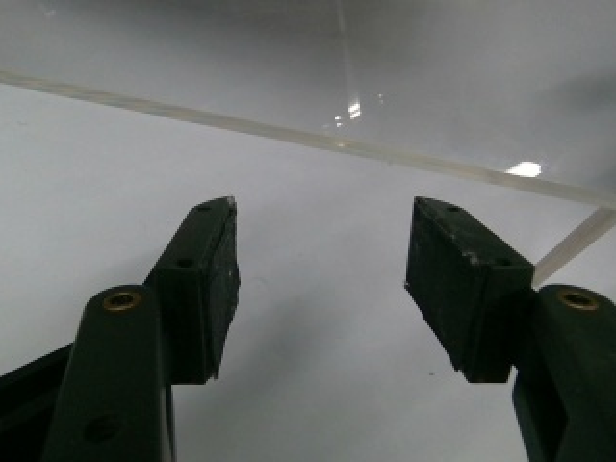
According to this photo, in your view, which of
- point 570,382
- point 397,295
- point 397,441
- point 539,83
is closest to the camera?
point 570,382

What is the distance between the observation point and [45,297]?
12.3 cm

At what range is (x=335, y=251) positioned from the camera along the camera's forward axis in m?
0.147

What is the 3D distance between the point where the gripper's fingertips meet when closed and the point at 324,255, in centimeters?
3.4

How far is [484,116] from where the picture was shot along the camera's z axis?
0.192 metres

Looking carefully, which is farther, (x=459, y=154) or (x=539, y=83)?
(x=539, y=83)

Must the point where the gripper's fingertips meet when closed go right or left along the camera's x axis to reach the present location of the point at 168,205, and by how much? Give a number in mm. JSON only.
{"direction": "left", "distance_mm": 56}

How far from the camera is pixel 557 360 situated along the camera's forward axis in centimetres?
6.2

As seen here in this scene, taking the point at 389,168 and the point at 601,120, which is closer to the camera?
the point at 389,168

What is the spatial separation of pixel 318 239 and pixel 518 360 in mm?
82

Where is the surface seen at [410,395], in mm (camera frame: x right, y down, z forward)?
(31, 50, 128)

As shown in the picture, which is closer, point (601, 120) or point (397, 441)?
point (397, 441)

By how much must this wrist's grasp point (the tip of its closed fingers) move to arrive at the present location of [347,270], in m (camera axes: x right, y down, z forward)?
(0.007, 0.011, 0.032)

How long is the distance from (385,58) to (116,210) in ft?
0.460

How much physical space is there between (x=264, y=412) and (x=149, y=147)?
10.2 cm

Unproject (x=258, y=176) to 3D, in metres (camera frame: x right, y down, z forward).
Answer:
(-0.018, -0.020, 0.156)

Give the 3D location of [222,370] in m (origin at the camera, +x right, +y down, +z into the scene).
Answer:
(-0.025, 0.041, 0.122)

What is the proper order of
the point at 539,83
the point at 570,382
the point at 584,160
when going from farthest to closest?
the point at 539,83
the point at 584,160
the point at 570,382

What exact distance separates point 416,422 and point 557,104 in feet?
0.554

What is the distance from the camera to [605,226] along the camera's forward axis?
17.4cm

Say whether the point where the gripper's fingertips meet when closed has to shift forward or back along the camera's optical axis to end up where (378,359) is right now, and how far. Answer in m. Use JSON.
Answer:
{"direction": "forward", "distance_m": 0.020}

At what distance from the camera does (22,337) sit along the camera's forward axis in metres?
0.117

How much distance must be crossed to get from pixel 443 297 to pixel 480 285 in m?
0.014

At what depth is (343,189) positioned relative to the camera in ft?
0.524

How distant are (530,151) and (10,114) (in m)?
0.212

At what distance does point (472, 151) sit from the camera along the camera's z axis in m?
0.181

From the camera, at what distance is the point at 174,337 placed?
0.246ft
